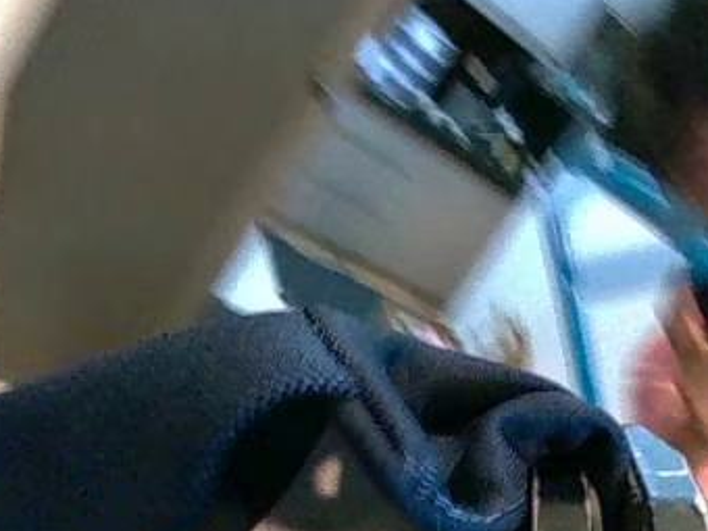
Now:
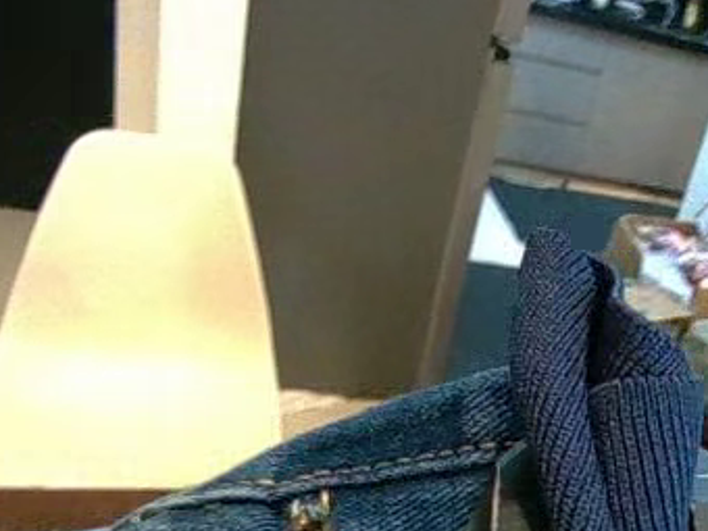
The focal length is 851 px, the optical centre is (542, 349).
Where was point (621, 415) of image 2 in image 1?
on the gripper
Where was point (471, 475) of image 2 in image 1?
on the gripper
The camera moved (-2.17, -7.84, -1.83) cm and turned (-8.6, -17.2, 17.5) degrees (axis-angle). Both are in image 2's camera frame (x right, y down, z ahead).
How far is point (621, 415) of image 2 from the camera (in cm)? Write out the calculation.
Same point in image 1: it moves with the camera, so can't triangulate
Depth by eye ≈ 8.5 cm
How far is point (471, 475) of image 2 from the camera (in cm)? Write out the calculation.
Same point in image 1: it moves with the camera, so can't triangulate
Depth by eye ≈ 10.7 cm
